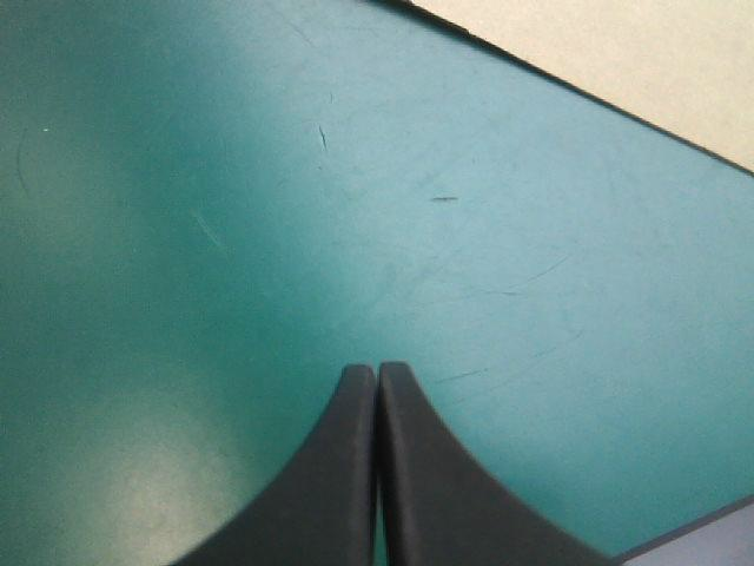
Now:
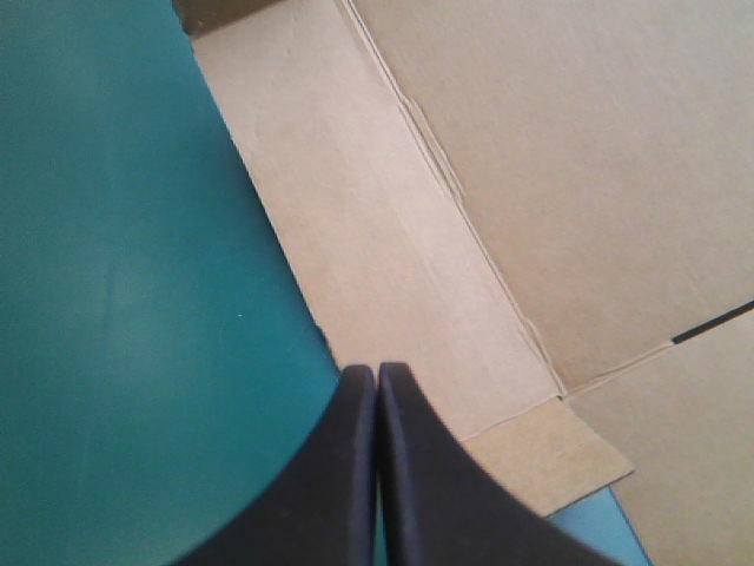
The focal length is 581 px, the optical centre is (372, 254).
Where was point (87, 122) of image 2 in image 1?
out of view
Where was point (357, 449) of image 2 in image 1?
on the gripper
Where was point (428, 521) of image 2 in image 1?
on the gripper
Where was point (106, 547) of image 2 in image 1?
out of view
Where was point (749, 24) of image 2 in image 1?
out of view
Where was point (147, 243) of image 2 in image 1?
out of view
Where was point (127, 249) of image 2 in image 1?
out of view
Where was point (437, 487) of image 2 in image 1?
on the gripper
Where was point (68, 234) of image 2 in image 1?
out of view
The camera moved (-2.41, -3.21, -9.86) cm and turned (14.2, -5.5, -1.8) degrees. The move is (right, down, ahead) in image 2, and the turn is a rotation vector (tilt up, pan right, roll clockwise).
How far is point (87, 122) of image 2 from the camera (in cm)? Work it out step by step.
In image 1: out of view, so can't triangulate
Depth by eye ≈ 43.5 cm
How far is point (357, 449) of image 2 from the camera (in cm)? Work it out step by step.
In image 1: it moves with the camera, so can't triangulate
Depth by eye ≈ 8.4 cm
